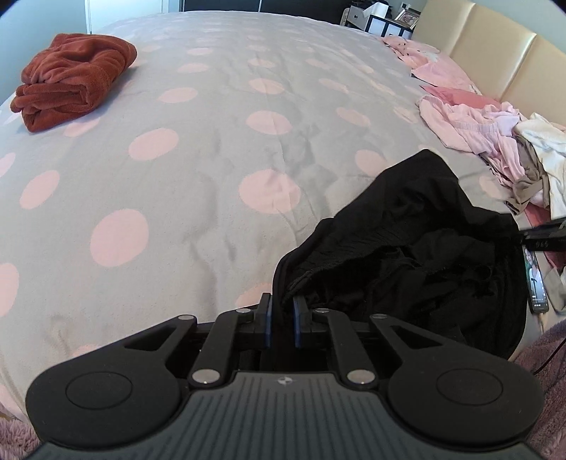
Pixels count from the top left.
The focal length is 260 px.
[request] Range to the spot at pixel (x=122, y=144)?
a: 82.5 centimeters b: 50.7 centimeters c: 31.1 centimeters d: 19.1 centimeters
[reply] c
[request] The spot at pixel (x=266, y=164) and the spot at pixel (x=407, y=132): how much farther off is the second one?
a: 14.6 centimeters b: 8.5 centimeters c: 25.0 centimeters
[reply] a
[request] Quick one: how much further out is the spot at pixel (x=382, y=153) than the spot at pixel (x=149, y=340)?
a: 123.9 centimeters b: 79.9 centimeters c: 33.2 centimeters d: 51.5 centimeters
[reply] c
[request] Estimate the camera's range to the spot at pixel (x=366, y=24).
a: 42.4 centimeters b: 74.4 centimeters c: 229.0 centimeters d: 130.5 centimeters
[reply] d
[request] In this picture, how far from the camera is the spot at pixel (x=97, y=113)?
a: 20.9 centimeters b: 34.5 centimeters c: 12.7 centimeters d: 7.7 centimeters
[reply] b
[request] Could you tell me how far apart the spot at pixel (x=407, y=132) and the spot at pixel (x=149, y=340) really are?
a: 56.8 centimeters b: 122.1 centimeters c: 26.4 centimeters
[reply] a
[request] How far does the spot at pixel (x=122, y=144) sit from the spot at pixel (x=366, y=24)?
a: 184.4 centimeters b: 100.0 centimeters c: 54.3 centimeters
[reply] a
